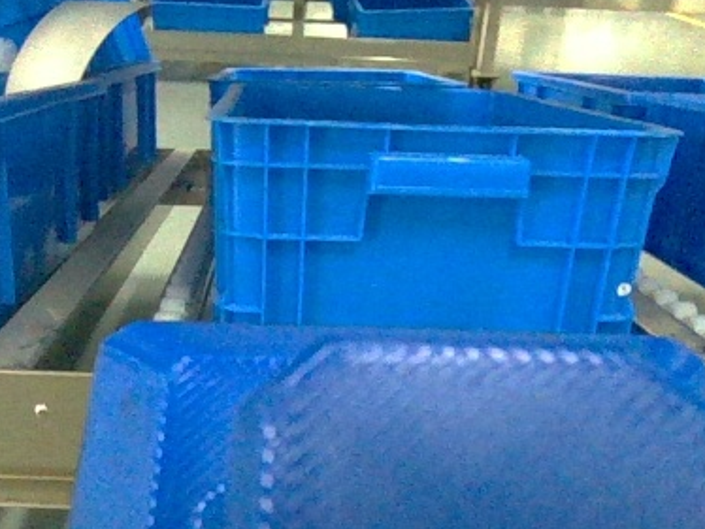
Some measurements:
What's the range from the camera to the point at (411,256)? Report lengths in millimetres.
~542 millimetres.
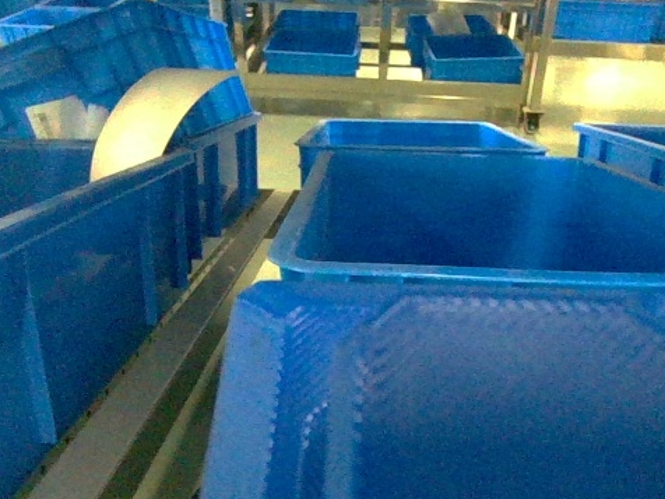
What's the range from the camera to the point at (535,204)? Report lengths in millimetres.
~676 millimetres.
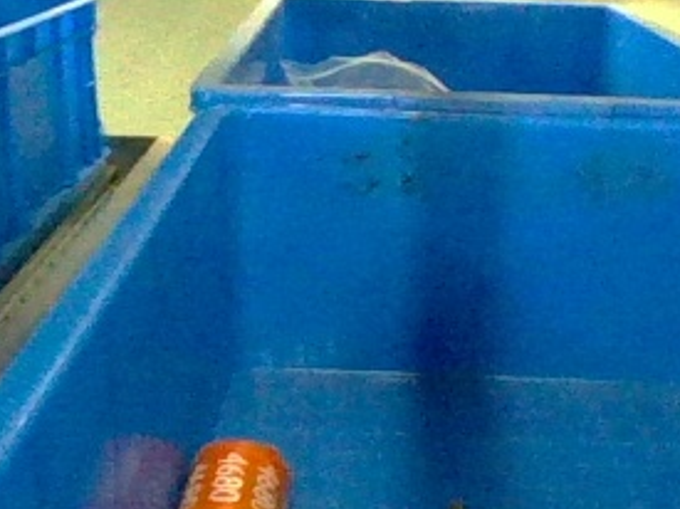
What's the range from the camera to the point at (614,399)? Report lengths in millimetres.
~575 millimetres.
